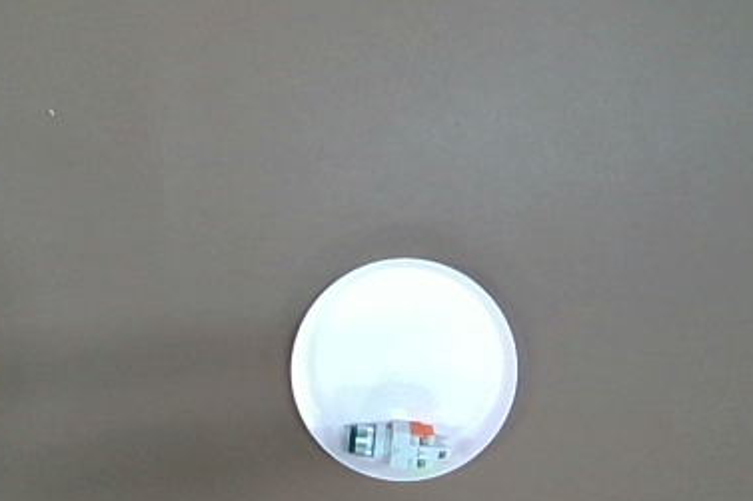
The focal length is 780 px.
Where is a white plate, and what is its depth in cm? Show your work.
Pixel: (402, 354)
Edges: (290, 370), (516, 370)
Apparent span = 516 - 290 = 226 px
Actual span ≈ 18.5 cm
Depth = focal length · actual span / apparent span = 780 · 18.5 / 226 = 63.8 cm
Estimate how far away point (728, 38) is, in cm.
61.5
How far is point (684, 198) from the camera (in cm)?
63.0
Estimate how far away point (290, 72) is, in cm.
62.1
